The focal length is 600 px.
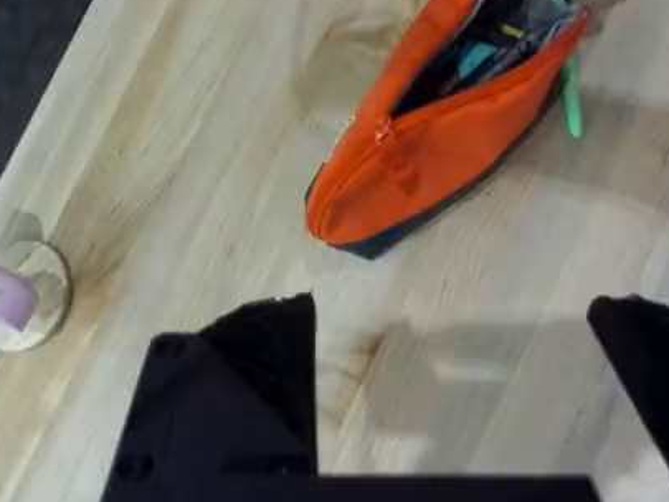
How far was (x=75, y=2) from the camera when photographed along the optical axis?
71.30 inches

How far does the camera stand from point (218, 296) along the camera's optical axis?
48.6cm

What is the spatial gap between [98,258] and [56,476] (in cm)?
18.6

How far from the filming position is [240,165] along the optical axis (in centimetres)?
50.6

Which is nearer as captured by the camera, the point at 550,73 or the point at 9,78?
the point at 550,73

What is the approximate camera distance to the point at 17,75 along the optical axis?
1.81m

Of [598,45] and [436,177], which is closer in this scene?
[436,177]

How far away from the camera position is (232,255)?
1.609 ft

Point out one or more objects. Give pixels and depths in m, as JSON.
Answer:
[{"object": "round coaster", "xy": [48, 299], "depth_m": 0.520}, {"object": "bag", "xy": [430, 136], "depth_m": 0.385}]

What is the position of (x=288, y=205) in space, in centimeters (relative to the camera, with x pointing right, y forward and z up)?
(-3.8, 48.6, 3.7)

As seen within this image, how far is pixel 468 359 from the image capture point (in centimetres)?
42.3

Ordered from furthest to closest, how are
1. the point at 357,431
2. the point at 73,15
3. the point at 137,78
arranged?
the point at 73,15, the point at 137,78, the point at 357,431

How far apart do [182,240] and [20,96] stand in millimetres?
1585

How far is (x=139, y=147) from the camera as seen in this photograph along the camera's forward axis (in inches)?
21.20

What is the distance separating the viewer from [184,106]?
535 mm

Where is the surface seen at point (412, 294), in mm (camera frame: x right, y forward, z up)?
(57, 443, -32)

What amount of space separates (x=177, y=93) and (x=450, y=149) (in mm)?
268

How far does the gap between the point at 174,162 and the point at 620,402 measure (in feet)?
1.29
